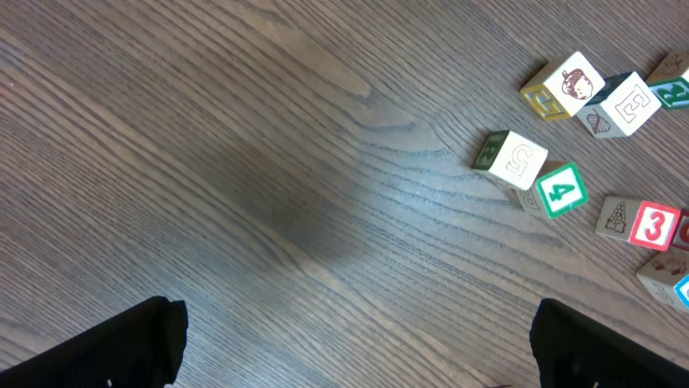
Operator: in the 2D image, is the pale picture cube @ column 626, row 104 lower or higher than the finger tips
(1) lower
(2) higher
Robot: (2) higher
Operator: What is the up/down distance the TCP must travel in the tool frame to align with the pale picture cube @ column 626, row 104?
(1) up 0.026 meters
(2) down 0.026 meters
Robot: (1) up 0.026 meters
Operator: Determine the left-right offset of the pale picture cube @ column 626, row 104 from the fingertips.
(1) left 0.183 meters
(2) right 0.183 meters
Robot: (2) right 0.183 meters
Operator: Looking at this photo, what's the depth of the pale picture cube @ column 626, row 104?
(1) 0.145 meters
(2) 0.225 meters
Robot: (2) 0.225 meters
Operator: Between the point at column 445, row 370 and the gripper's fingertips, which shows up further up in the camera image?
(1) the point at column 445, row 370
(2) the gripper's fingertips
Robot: (2) the gripper's fingertips
